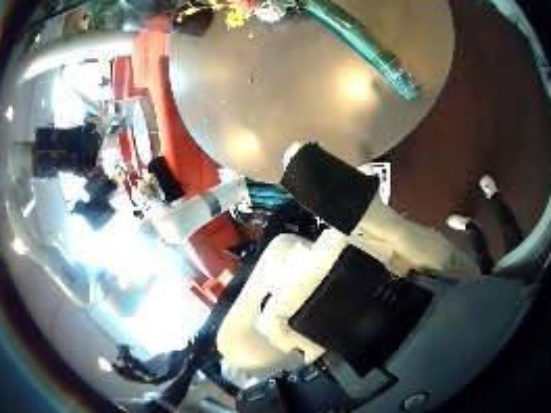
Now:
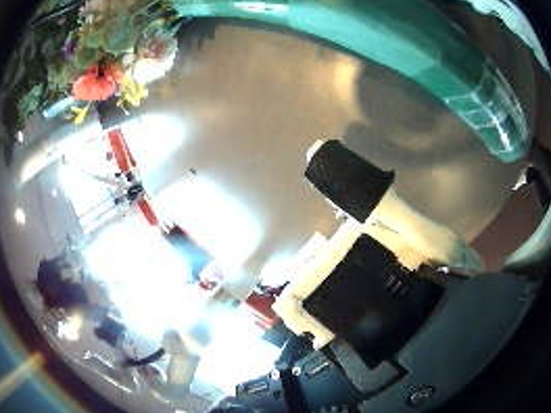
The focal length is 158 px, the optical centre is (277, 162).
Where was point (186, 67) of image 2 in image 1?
[285, 26]
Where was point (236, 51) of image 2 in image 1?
[317, 33]
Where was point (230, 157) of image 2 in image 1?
[290, 74]
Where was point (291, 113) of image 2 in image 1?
[329, 63]
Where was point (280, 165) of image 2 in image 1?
[316, 82]
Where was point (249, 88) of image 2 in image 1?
[316, 48]
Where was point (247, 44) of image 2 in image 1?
[323, 33]
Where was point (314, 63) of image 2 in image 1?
[344, 50]
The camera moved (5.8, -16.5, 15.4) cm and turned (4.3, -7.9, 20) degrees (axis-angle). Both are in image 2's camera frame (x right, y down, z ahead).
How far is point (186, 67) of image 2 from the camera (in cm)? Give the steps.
Same point in image 1: (285, 26)
Lens distortion: too large to triangulate
Depth ≈ 14.2 cm
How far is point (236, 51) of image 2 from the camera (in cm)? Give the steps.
Same point in image 1: (317, 33)
Lens distortion: too large to triangulate
Depth ≈ 10.8 cm
